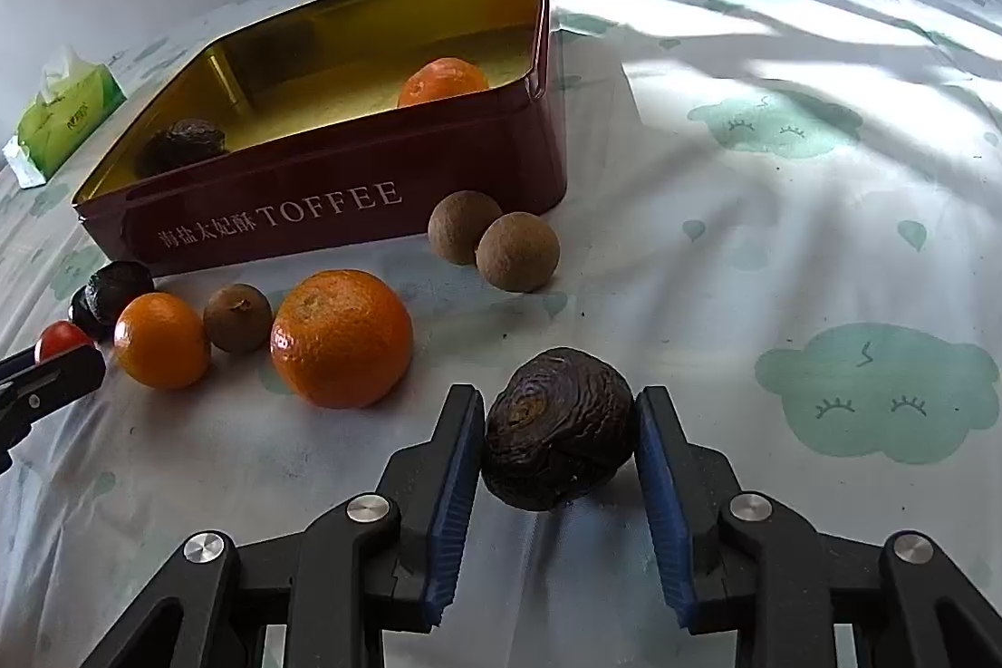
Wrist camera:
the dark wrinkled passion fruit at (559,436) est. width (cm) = 3.7
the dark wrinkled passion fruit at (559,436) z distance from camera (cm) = 10.7
